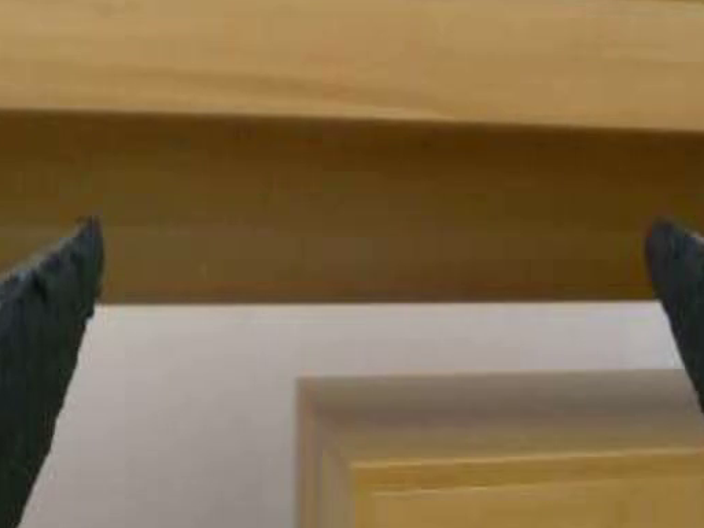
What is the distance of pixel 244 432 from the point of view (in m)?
1.022

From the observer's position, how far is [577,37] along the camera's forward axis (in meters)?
0.438

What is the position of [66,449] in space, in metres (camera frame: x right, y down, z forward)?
(-0.426, 0.207, 0.978)

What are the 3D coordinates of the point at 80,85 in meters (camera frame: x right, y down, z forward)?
(-0.169, -0.083, 0.405)

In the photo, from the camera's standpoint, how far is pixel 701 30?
446mm

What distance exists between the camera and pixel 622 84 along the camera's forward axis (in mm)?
439

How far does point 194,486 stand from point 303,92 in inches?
28.06

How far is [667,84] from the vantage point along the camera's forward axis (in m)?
0.442

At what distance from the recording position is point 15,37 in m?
0.403

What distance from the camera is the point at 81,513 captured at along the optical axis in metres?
0.987

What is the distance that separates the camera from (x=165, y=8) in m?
0.413

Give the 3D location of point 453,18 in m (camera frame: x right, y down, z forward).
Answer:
(0.065, -0.119, 0.431)

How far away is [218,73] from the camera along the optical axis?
41.4cm

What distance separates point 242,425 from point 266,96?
0.672 meters
